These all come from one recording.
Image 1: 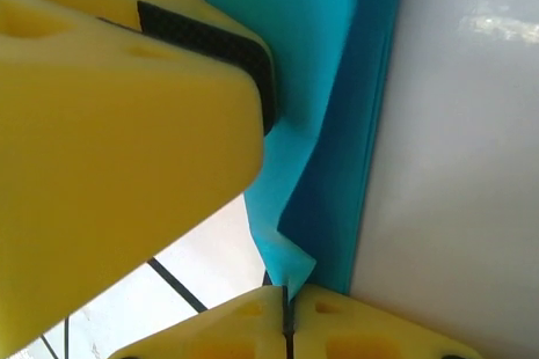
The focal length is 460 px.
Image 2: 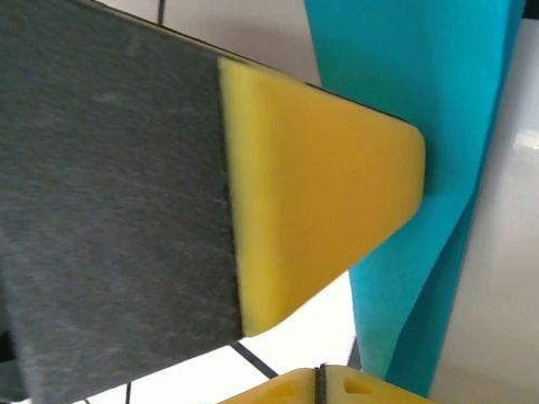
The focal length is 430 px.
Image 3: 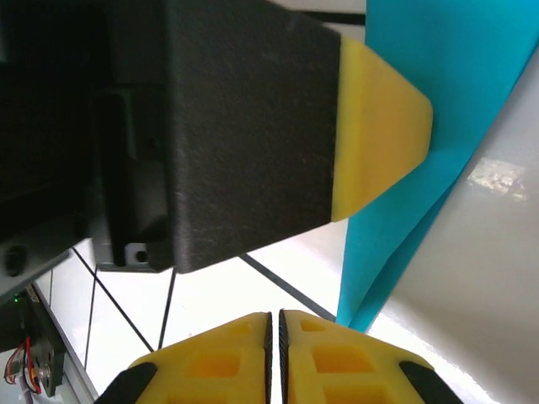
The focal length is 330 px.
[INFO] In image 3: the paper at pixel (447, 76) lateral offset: 4.6 cm to the right
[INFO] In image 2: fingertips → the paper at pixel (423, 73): 6.8 cm
